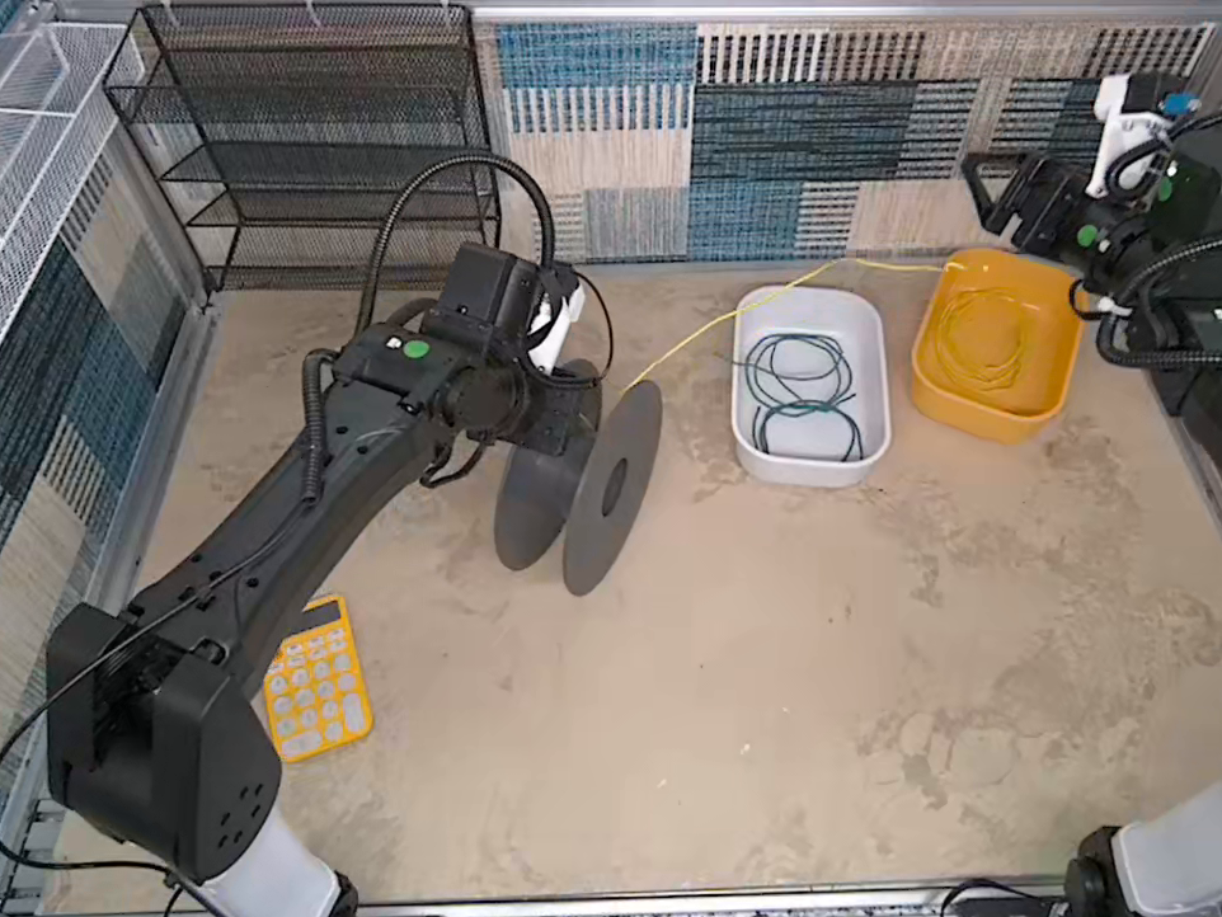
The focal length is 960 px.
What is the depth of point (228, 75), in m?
1.049
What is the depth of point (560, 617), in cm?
93.8
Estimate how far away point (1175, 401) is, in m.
0.596
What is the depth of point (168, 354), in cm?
120.4
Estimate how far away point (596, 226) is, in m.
1.236
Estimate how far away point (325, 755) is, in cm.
84.6
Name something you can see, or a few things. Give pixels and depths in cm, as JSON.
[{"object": "black wire shelf rack", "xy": [295, 147], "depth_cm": 112.3}]
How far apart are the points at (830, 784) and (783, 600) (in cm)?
17.7
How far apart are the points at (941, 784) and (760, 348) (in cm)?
50.1
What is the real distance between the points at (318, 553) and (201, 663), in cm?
8.8
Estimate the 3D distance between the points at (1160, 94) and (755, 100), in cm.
49.5
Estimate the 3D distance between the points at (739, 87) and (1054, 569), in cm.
61.3
